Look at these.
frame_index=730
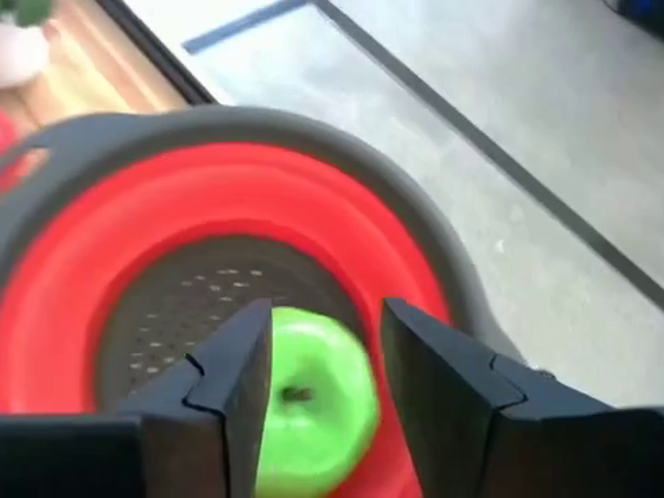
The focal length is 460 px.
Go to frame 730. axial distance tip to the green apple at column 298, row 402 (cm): 3.9
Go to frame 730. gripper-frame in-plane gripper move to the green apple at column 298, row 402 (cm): 0.8 left / 5.7 down
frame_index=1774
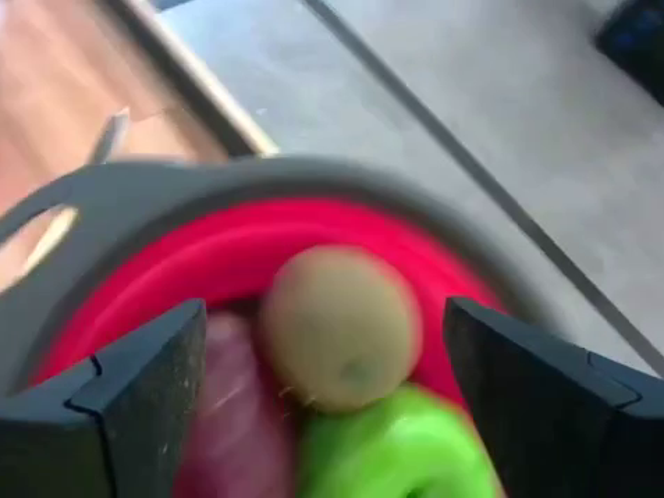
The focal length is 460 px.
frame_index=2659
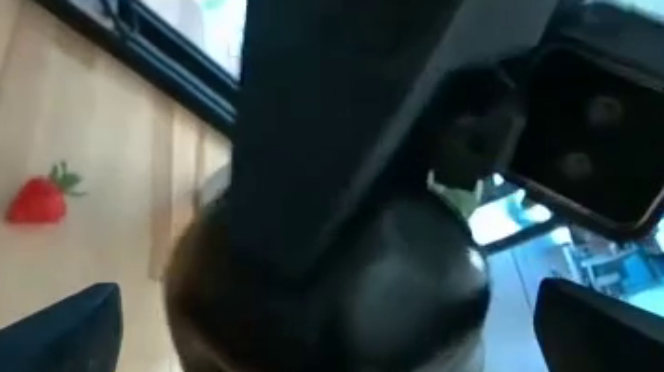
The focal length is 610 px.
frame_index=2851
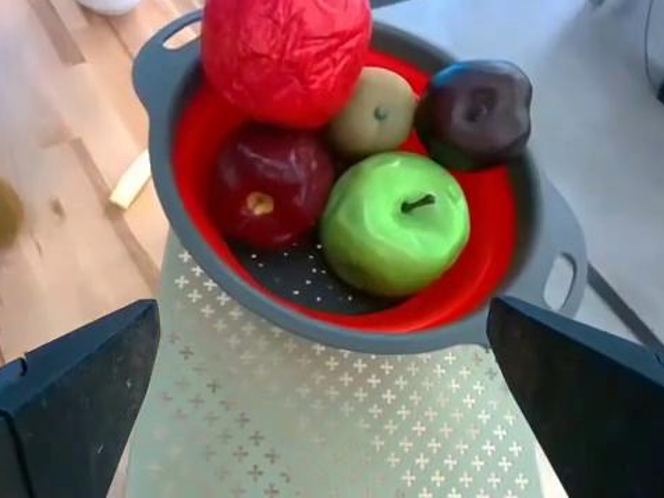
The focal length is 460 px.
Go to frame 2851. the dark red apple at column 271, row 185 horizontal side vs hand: left
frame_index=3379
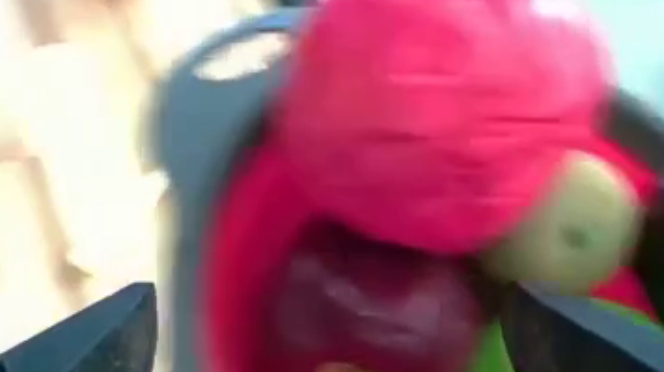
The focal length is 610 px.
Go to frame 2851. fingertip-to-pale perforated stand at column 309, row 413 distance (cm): 14.6
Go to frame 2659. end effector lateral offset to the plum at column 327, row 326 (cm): 0.5 left
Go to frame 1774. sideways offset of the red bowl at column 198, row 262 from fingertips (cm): 4.4 left
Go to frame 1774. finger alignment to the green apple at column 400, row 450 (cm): 2.4 right / 5.6 down
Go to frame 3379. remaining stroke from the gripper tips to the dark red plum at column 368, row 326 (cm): 3.7
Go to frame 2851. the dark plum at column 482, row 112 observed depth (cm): 21.5
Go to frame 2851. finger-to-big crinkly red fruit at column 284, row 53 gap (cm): 12.2
